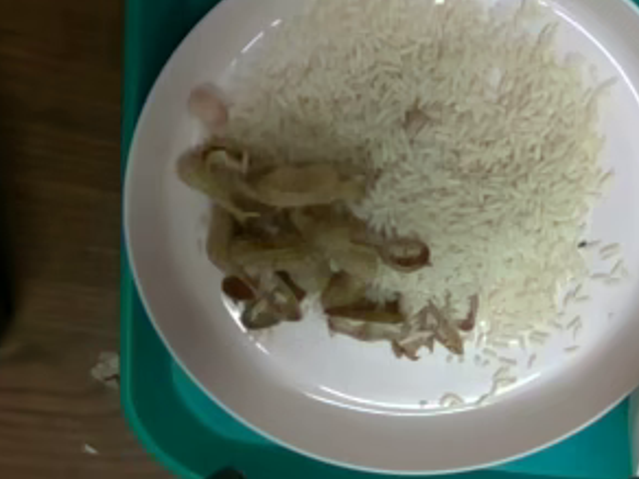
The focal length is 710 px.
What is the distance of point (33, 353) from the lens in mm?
278

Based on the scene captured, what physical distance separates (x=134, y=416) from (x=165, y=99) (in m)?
0.12

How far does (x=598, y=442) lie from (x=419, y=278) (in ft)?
0.39

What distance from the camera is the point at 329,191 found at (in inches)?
8.34

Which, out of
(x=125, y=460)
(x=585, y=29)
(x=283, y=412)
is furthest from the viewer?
(x=125, y=460)

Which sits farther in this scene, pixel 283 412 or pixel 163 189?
pixel 283 412

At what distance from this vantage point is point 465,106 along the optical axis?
212 mm

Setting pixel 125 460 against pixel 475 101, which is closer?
pixel 475 101

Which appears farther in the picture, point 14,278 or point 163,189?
point 14,278

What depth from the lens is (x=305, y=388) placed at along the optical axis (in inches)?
10.38

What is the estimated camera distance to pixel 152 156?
0.22 meters

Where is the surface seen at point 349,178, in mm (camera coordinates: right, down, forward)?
(9, -18, 215)

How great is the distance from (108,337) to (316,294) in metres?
0.08

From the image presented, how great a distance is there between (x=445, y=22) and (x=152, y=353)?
0.500 ft

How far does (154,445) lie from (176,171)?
0.350 feet

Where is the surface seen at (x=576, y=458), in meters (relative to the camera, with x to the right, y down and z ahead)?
(0.106, 0.090, 0.278)

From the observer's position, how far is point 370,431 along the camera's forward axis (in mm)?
264

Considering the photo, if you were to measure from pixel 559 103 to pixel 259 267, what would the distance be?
0.11 m

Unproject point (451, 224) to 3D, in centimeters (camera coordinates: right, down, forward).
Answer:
(4.2, -0.5, 22.0)

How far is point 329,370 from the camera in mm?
262

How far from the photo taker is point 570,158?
21.7cm

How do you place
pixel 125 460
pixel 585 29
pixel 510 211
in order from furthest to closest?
1. pixel 125 460
2. pixel 510 211
3. pixel 585 29

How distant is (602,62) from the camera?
0.20 meters
